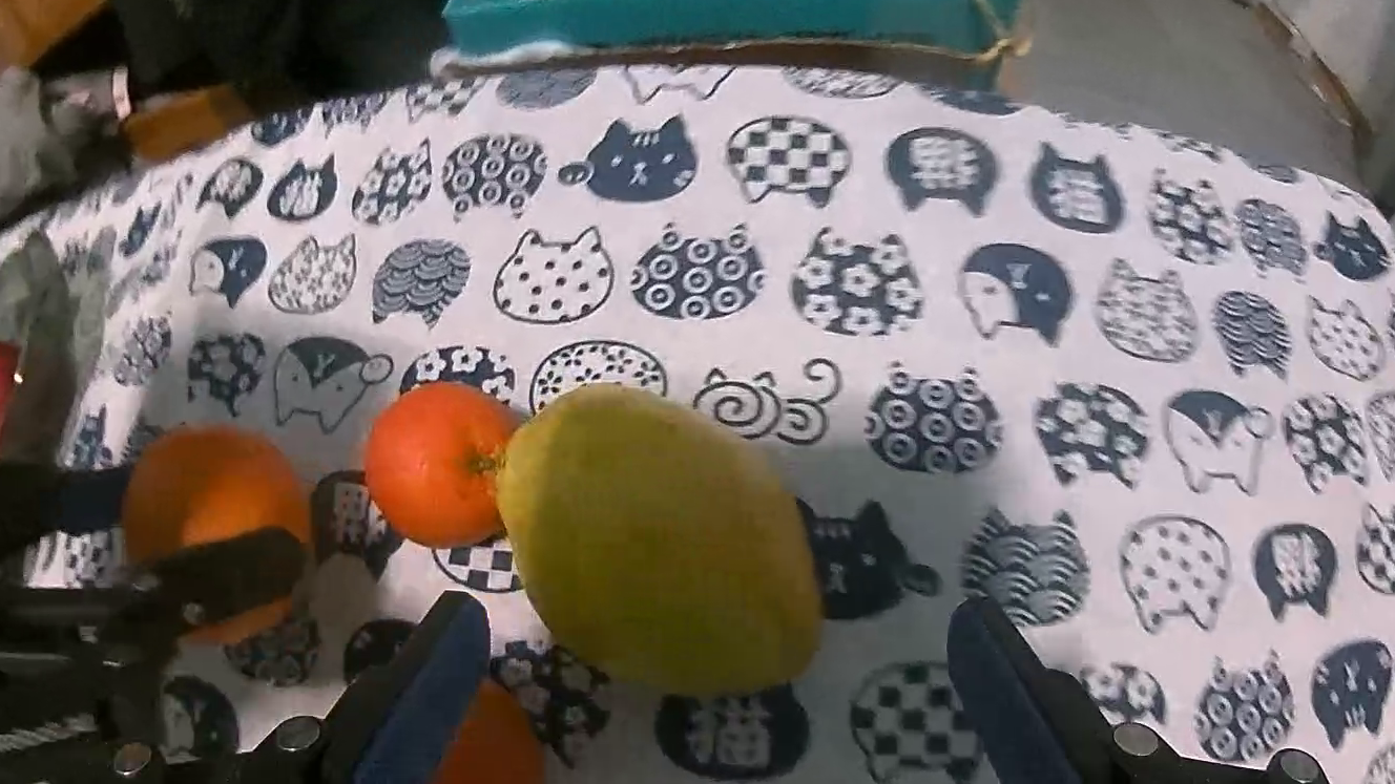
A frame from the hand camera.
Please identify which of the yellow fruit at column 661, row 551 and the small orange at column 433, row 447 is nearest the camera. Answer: the yellow fruit
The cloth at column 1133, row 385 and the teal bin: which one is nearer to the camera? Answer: the cloth
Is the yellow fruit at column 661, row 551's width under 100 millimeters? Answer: yes
